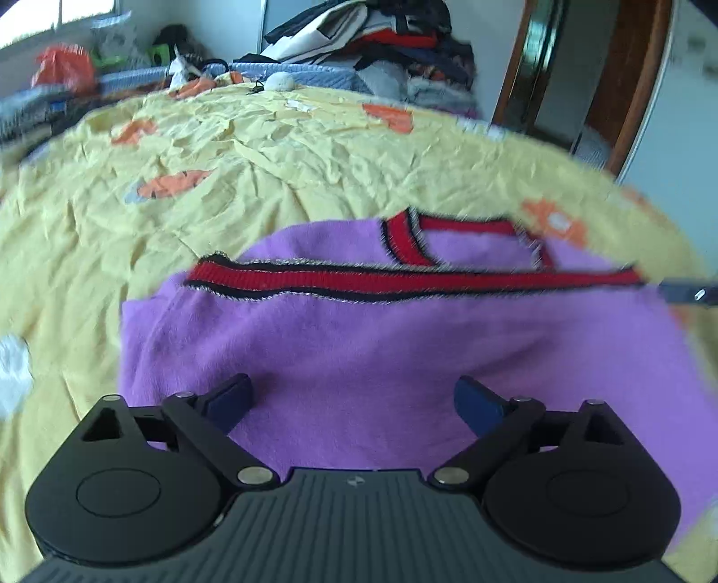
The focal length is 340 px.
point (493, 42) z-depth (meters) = 1.56
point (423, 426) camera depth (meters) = 0.15
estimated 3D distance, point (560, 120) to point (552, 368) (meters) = 4.03
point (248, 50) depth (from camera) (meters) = 1.89
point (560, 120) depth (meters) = 2.84
